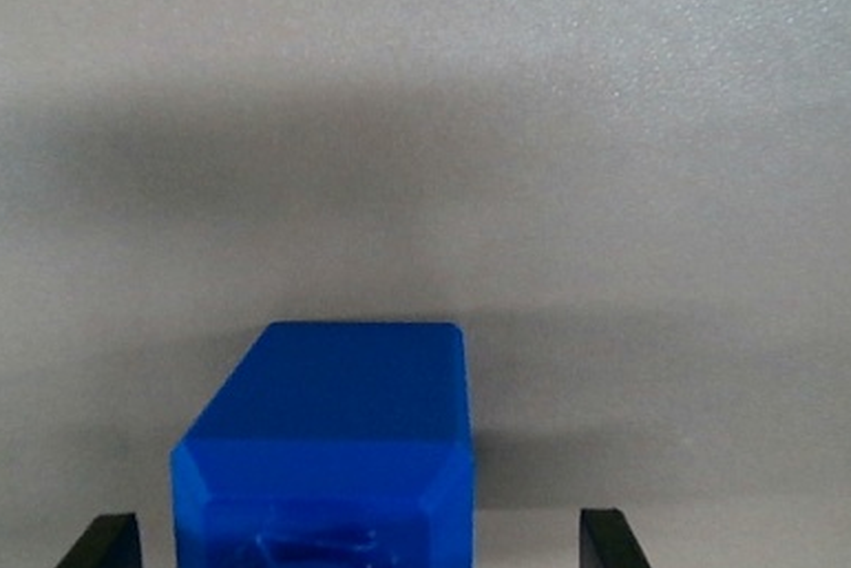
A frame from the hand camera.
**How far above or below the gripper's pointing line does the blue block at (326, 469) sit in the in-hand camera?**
Up 2 cm

